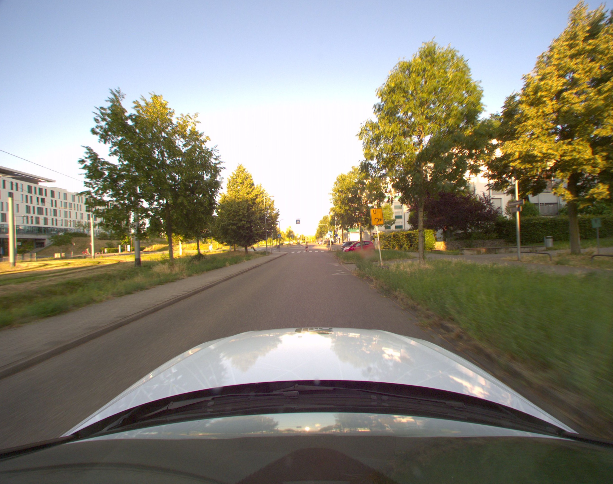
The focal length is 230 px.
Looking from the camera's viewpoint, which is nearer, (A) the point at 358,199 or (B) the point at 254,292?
(B) the point at 254,292

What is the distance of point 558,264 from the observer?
896cm

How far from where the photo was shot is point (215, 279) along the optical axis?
962 cm

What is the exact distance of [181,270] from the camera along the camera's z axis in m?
11.6

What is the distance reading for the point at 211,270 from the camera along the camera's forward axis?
1280 cm

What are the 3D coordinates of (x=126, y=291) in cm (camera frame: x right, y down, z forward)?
(-577, 156, 716)

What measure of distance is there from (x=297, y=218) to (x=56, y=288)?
3614 centimetres

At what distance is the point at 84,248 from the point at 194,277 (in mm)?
88225

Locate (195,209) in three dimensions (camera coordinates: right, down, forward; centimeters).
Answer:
(-571, -153, 1137)

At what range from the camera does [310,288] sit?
745cm

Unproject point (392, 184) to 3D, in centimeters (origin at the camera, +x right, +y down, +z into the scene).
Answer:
(339, -229, 945)

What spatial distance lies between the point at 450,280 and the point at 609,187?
10.1m

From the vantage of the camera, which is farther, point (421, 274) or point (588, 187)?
point (588, 187)

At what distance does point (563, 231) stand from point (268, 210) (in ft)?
101

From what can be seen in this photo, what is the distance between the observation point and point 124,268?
1421 cm

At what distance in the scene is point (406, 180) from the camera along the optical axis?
9581 millimetres

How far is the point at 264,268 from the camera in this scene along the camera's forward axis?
46.5 ft

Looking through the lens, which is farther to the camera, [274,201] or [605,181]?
[274,201]

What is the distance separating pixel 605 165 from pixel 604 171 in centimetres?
38

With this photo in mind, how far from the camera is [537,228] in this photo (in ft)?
69.4

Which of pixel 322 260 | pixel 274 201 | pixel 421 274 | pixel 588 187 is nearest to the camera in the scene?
pixel 421 274

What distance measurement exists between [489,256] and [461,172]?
9260mm

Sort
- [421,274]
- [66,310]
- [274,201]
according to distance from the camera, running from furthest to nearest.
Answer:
[274,201] → [421,274] → [66,310]
